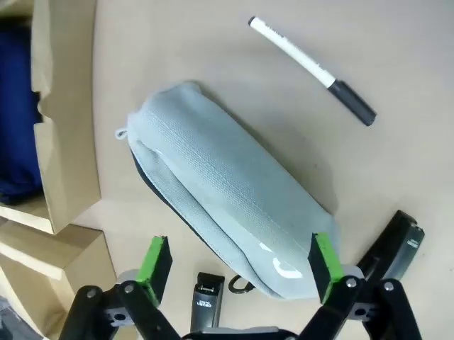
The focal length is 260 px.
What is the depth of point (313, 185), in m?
0.237
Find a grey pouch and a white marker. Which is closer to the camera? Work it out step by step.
Grey pouch: pixel (227, 192), depth ≈ 17.2 cm
White marker: pixel (312, 71), depth ≈ 19.9 cm
Compare the depths: 17.2 < 19.9
Answer: grey pouch
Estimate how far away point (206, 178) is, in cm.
17.2
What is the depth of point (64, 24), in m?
0.169
